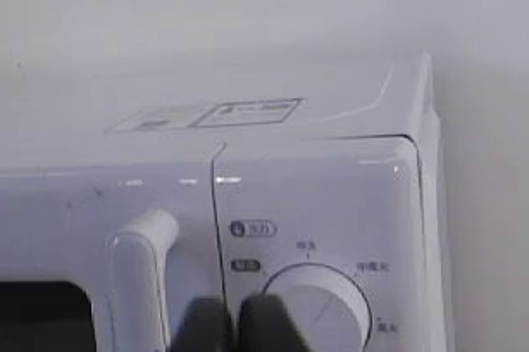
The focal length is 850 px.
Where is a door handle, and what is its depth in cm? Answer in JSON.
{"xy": [140, 247], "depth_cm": 32.7}
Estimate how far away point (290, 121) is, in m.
0.401
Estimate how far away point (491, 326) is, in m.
0.675
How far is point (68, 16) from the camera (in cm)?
69.0
